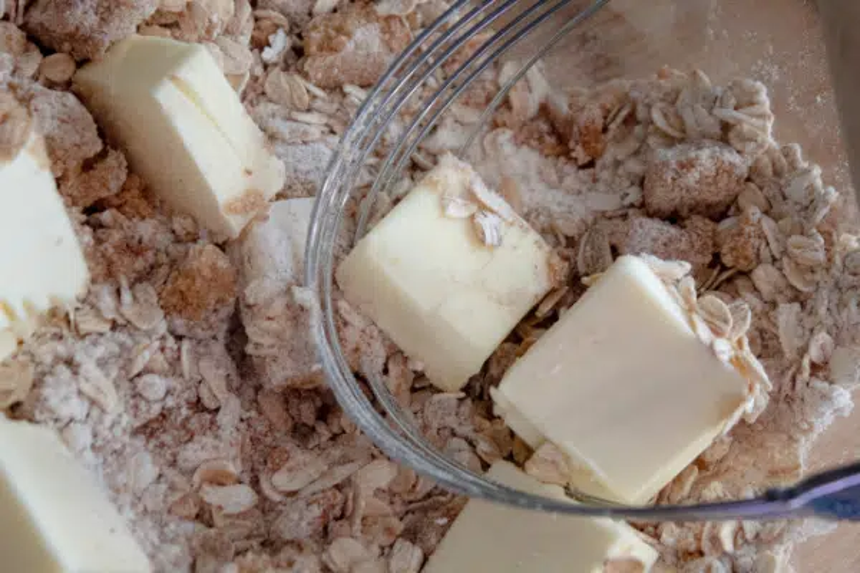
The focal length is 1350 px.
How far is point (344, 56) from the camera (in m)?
0.22
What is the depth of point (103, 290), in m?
0.20
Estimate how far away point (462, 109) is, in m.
0.23
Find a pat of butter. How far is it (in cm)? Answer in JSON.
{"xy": [622, 386], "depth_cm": 20.2}
